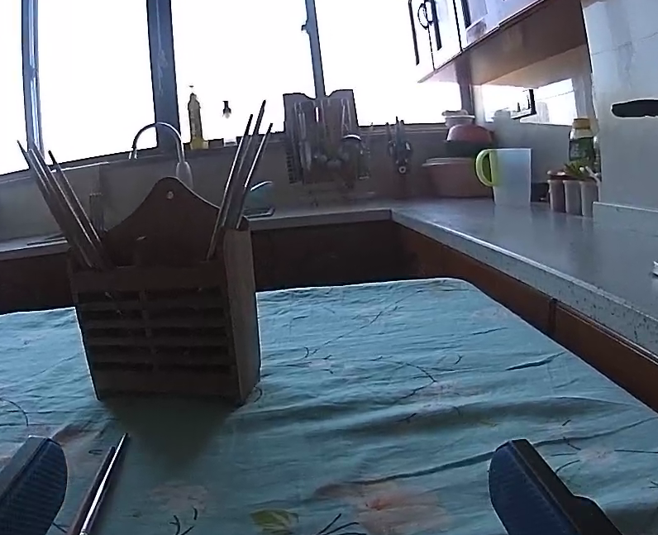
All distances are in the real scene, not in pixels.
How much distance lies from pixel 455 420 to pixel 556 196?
935mm

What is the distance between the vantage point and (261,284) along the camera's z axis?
145.3 centimetres

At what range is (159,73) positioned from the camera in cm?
200.9

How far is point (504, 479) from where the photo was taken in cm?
9.8

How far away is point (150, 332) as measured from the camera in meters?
0.390

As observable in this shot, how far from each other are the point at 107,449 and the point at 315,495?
15.8 cm

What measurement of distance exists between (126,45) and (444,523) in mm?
2304

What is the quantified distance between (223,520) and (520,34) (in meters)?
1.317

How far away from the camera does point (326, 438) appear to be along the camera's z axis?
0.327m

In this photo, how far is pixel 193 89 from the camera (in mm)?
2045

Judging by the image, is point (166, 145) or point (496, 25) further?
point (166, 145)

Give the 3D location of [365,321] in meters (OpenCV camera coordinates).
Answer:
(0.043, 0.061, 0.582)

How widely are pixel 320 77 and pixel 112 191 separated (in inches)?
38.86

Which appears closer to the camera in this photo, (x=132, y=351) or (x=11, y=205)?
(x=132, y=351)

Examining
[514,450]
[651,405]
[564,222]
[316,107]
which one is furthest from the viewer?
[316,107]

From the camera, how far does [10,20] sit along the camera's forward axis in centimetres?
189.8

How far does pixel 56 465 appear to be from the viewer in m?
0.091

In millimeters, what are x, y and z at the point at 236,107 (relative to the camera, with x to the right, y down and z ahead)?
(-382, -682, 2060)

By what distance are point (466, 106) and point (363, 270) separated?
1099 mm

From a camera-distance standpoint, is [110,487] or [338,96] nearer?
[110,487]

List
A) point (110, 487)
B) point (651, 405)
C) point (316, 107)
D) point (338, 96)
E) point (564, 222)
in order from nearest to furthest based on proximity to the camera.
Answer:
1. point (110, 487)
2. point (651, 405)
3. point (564, 222)
4. point (316, 107)
5. point (338, 96)

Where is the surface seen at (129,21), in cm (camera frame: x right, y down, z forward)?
(-86.8, -112.9, 198.2)

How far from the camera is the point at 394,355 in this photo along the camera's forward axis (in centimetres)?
46.9
